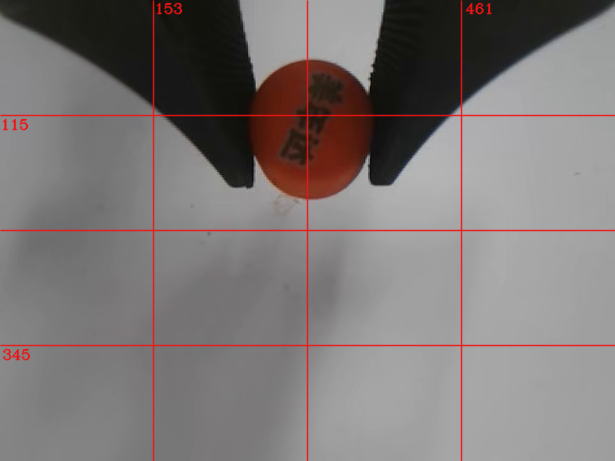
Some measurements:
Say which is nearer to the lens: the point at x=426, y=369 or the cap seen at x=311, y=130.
cap seen at x=311, y=130
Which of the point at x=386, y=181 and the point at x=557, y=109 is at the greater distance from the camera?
point at x=557, y=109
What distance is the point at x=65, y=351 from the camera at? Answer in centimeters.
14.1
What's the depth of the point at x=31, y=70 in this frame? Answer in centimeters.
16.1
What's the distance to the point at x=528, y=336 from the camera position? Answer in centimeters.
15.0
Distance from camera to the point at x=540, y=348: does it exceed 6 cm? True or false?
True.
